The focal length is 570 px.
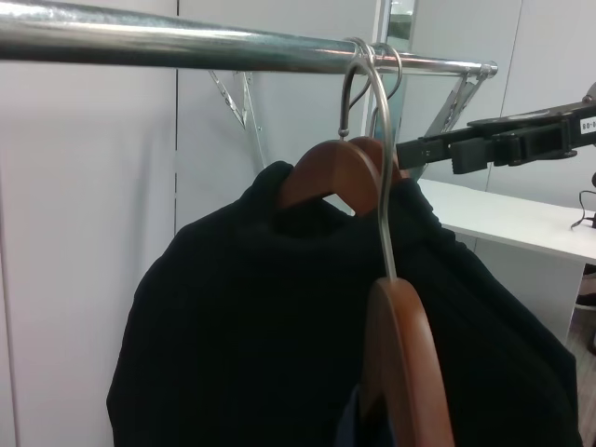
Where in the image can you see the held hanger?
(402, 364)

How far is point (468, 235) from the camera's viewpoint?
163.7 cm

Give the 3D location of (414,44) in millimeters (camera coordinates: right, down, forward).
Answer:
(472, -746, 2296)

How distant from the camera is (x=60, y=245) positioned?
103.0cm

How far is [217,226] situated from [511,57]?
1880 millimetres

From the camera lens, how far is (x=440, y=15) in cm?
220.9

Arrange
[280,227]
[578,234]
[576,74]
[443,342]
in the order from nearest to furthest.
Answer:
[443,342] < [280,227] < [578,234] < [576,74]

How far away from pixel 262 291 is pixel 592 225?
1.52 m

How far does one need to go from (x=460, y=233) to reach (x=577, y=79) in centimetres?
80.1

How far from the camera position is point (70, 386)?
1.15 meters

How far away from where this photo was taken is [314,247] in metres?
0.45

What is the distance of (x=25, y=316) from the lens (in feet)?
3.34

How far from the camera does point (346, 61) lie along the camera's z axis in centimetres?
44.2

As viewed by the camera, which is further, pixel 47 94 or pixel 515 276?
pixel 515 276

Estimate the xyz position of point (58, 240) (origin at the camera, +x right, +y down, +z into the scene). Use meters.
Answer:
(-0.425, 0.019, 1.023)

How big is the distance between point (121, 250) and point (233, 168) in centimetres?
28.3

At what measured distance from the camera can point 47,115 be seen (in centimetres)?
93.5

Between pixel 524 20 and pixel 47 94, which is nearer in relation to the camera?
pixel 47 94

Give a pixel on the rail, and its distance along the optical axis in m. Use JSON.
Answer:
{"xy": [187, 42], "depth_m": 0.297}
